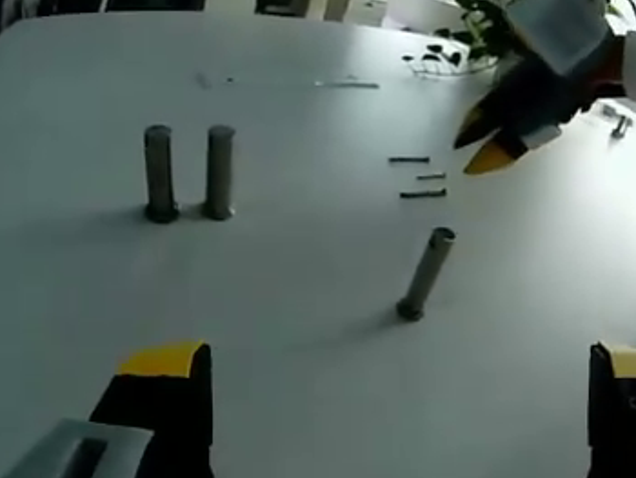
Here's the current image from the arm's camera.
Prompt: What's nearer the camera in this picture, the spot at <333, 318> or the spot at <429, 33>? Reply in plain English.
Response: Looking at the spot at <333, 318> and the spot at <429, 33>, what sits nearer the lens is the spot at <333, 318>.

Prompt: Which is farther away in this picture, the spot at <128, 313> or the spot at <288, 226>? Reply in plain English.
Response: Comparing how far the spot at <128, 313> and the spot at <288, 226> are from the camera, the farther is the spot at <288, 226>.

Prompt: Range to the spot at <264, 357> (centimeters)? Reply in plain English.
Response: In camera coordinates, the spot at <264, 357> has a depth of 19.9 cm.

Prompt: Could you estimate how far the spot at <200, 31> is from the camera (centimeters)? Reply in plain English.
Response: The spot at <200, 31> lies at roughly 70.5 cm from the camera.

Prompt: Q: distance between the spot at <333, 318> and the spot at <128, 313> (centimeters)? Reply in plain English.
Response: Measured in 3D, the distance from the spot at <333, 318> to the spot at <128, 313> is 12.1 cm.

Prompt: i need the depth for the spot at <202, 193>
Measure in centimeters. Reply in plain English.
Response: The spot at <202, 193> is at a depth of 29.5 cm.

